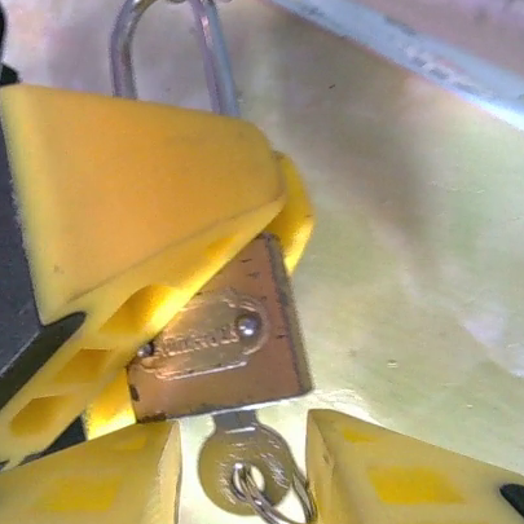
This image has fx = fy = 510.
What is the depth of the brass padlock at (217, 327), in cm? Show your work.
Real size ≈ 2.4 cm
Endpoints: (149, 342), (295, 311)
Apparent size = √((295 - 149)² + (342 - 311)²) = 149 px
Depth = focal length × real size / apparent size = 510 × 2.4 / 149 = 8.2 cm
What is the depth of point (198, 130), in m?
0.07
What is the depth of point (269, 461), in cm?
8.3
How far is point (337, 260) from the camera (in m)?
0.12
